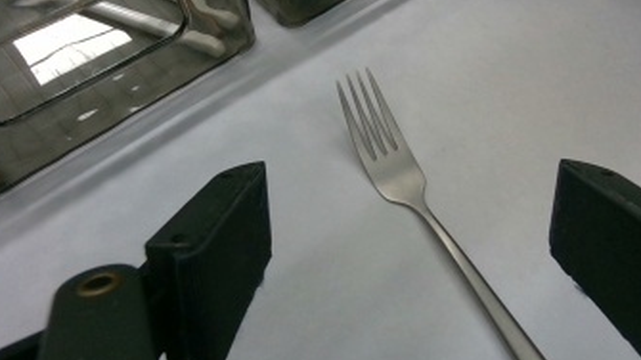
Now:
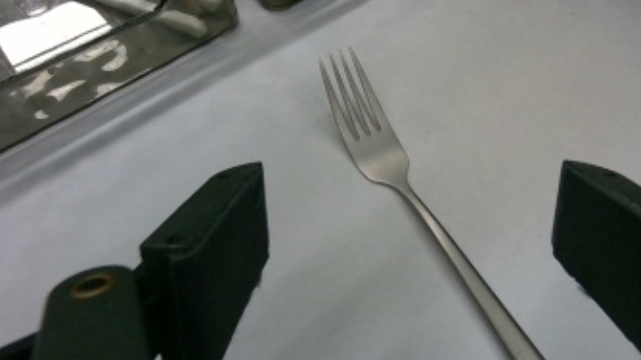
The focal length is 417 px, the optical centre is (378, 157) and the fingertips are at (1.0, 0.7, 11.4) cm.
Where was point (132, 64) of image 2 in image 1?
[155, 85]
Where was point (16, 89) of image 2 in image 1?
[46, 114]
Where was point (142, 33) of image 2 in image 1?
[164, 55]
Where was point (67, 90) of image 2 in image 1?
[94, 114]
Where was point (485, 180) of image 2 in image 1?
[500, 199]
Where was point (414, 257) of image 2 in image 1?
[426, 270]
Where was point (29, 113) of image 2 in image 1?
[57, 138]
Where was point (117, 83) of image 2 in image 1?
[140, 104]
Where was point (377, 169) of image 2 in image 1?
[395, 189]
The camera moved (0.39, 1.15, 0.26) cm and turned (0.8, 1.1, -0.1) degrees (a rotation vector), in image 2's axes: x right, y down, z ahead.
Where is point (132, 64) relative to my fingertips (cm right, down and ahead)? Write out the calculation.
In image 1: (155, 85)
Lens distortion: small
Without the rotation = (155, 85) rotated by (-0.8, -1.1, 0.1) degrees = (145, 90)
Parallax in y = 90 - 64 = 26 px
Pixels from centre = 90 - 157 = -67 px
Depth = (focal length · move down - pixels from centre · move ahead) / parallax = (417 · 1.15 - (-67) · 0.26) / 26 = (479.55 - (-17.42)) / 26 = 496.97 / 26 = 19.1 cm
Right of the camera = (x - centre x) · depth / focal length = (132 - 378) · 19.1 / 417 = -11.3 cm
Down from the camera = (y - centre y) · depth / focal length = (64 - 157) · 19.1 / 417 = -4.3 cm
From the fingertips = (right, down, depth) - fingertips = (-11.3, -4.3, 19.1) - (1.0, 0.7, 11.4) = (-12.3, -5.0, 7.7) cm
Between the fingers? no
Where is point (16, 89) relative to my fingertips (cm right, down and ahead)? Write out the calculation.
In image 1: (46, 114)
Lens distortion: small
Without the rotation = (46, 114) rotated by (-0.8, -1.1, 0.1) degrees = (33, 119)
Parallax in y = 119 - 89 = 30 px
Pixels from centre = 119 - 157 = -38 px
Depth = (focal length · move down - pixels from centre · move ahead) / parallax = (417 · 1.15 - (-38) · 0.26) / 30 = (479.55 - (-9.88)) / 30 = 489.43 / 30 = 16.3 cm
Right of the camera ≈ -14.3 cm
Down from the camera ≈ -2.7 cm
From the fingertips = (right, down, depth) - fingertips = (-14.3, -2.7, 16.3) - (1.0, 0.7, 11.4) = (-15.3, -3.4, 4.9) cm
Between the fingers? no
